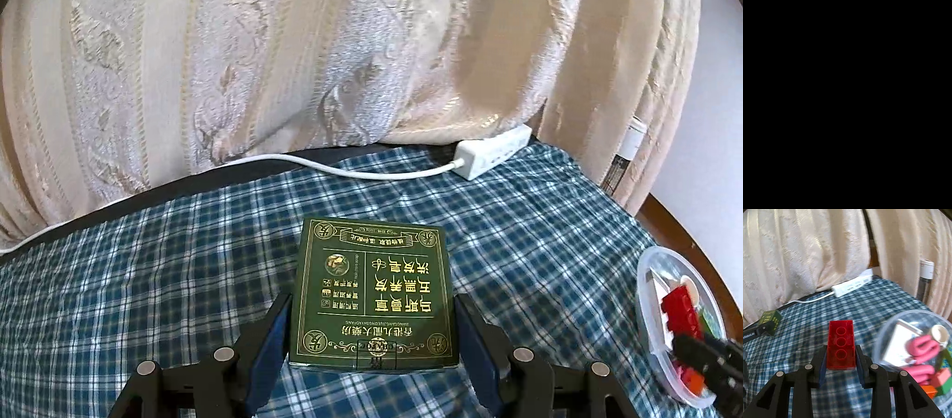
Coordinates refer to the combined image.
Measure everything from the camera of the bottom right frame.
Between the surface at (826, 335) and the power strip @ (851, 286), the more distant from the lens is the power strip @ (851, 286).
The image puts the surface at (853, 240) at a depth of 26.7 cm.
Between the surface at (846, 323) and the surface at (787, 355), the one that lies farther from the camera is the surface at (787, 355).
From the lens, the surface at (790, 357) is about 20.4 cm away.
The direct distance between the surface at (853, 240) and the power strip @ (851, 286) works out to 18.9 cm.
